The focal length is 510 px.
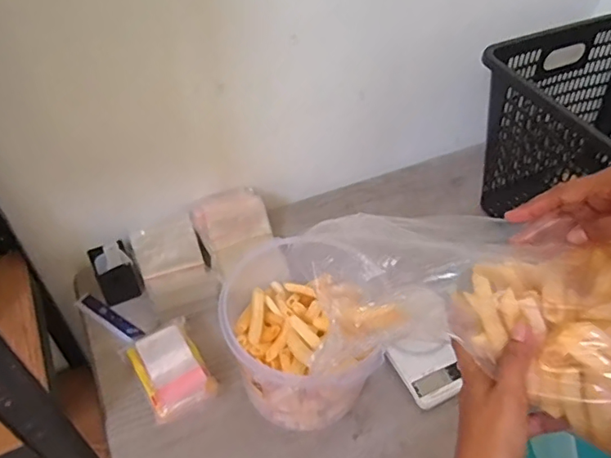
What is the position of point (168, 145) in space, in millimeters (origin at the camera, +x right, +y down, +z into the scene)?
(-220, -134, 816)

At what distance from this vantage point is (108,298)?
2.696 feet

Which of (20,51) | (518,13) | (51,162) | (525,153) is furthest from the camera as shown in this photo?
(518,13)

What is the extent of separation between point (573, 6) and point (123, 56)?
0.87 metres

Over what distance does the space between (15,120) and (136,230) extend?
239mm

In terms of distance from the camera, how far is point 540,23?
106.0cm

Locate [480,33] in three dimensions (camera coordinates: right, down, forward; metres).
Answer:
(0.376, -0.418, 1.089)

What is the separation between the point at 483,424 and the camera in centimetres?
35.6

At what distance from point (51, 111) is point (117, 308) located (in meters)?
0.32

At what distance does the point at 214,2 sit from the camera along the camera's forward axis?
2.333 feet

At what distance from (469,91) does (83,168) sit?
2.714 ft

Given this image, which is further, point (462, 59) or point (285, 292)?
point (462, 59)

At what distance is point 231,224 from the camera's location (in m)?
0.85

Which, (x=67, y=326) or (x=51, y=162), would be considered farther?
(x=67, y=326)

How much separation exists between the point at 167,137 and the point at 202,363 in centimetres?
35.3

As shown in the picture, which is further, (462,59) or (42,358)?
(462,59)

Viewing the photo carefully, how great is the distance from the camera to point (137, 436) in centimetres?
68.3

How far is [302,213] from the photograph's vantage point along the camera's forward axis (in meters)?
0.94

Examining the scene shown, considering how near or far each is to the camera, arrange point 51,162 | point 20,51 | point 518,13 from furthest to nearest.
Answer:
1. point 518,13
2. point 51,162
3. point 20,51

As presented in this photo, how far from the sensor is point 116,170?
2.625ft

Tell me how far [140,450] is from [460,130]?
0.92 metres

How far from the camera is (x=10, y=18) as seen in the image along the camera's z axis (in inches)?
25.14

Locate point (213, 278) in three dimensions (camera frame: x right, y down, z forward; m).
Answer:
(-0.148, 0.079, 0.816)
